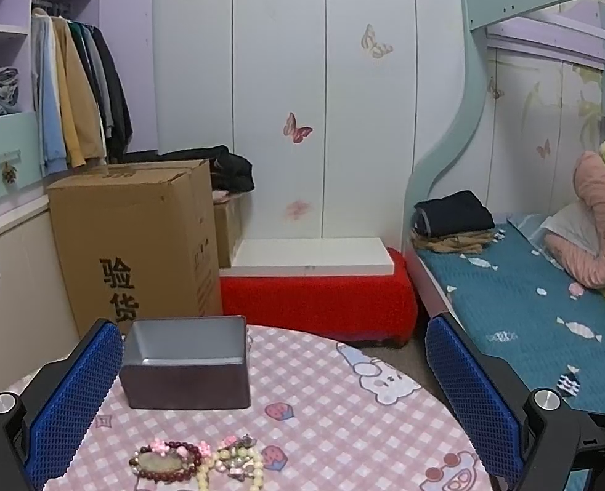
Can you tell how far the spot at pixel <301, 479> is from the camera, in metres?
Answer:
approximately 0.31 m
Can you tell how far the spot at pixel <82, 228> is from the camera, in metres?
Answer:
approximately 0.98 m
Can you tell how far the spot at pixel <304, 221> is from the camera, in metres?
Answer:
approximately 1.76 m
